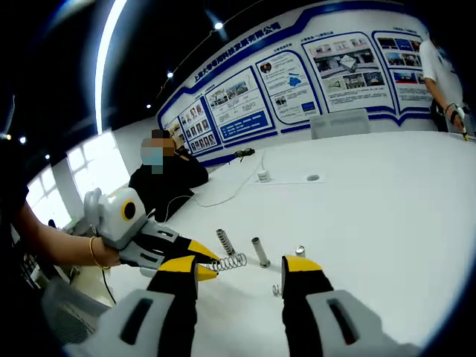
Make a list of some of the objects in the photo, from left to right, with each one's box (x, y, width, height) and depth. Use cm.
black sunglasses: [234, 148, 21, 14]; 110.8 cm
metal cylinder: [251, 237, 19, 31]; 21.8 cm
white charger: [257, 170, 14, 13]; 52.9 cm
metal cylinder: [295, 245, 11, 12]; 16.0 cm
gray chair: [311, 109, 59, 30]; 74.0 cm

